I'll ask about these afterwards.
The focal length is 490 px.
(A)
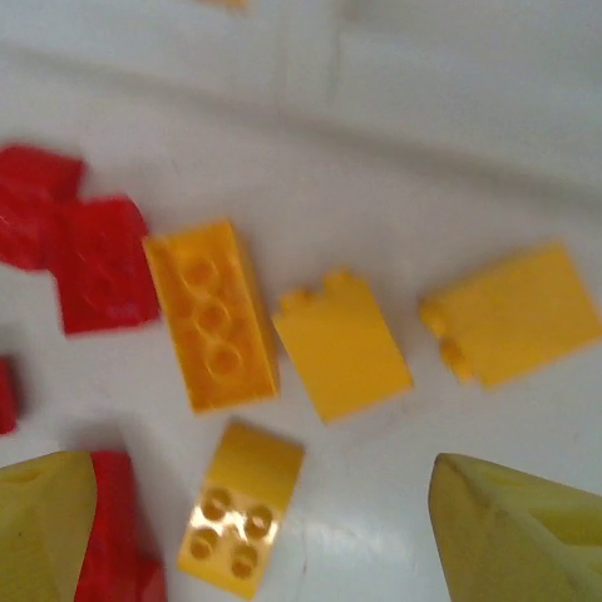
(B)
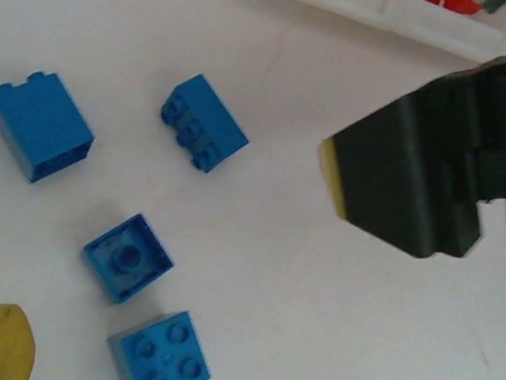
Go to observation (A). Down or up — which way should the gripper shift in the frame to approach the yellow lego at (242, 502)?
down

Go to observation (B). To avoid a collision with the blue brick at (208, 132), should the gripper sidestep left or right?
right

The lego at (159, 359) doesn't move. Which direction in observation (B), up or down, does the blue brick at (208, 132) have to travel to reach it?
down

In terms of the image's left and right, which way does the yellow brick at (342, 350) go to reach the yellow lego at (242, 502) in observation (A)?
left

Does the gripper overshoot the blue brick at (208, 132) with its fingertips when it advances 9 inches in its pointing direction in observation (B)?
yep

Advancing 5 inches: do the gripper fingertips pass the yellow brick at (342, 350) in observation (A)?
yep

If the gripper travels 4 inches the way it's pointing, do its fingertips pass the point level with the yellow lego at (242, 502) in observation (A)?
yep

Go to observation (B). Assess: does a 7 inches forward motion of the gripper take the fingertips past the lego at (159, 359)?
yep

